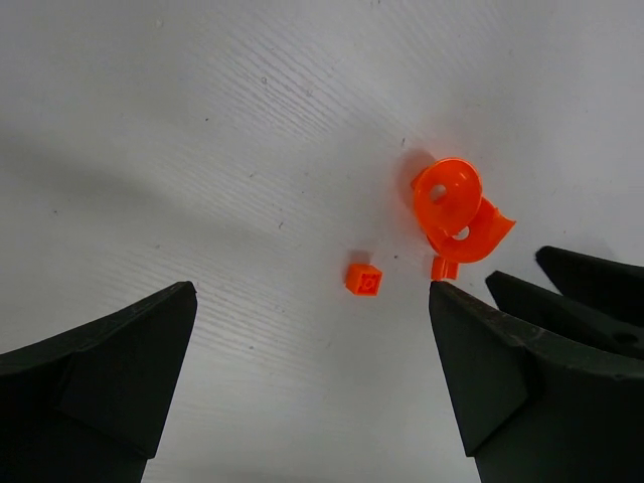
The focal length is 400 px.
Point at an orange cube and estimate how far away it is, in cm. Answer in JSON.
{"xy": [362, 279], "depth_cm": 23.8}
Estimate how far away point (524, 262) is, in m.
0.320
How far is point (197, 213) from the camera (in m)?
0.194
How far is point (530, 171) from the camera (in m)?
0.289
